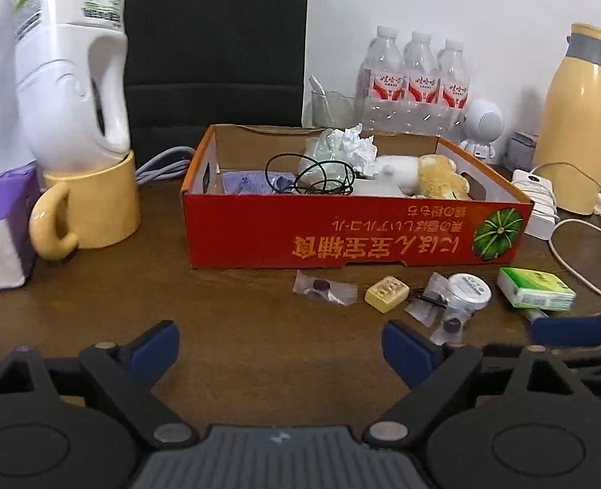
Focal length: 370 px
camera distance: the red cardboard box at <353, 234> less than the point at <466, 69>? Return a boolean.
true

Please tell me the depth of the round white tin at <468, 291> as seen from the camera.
28.9 centimeters

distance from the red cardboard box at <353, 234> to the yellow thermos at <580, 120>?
45.2 centimeters

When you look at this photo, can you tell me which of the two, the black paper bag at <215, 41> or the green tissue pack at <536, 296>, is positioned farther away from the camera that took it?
the black paper bag

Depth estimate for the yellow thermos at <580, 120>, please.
42.8 centimeters

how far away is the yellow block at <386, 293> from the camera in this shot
27.8 centimeters

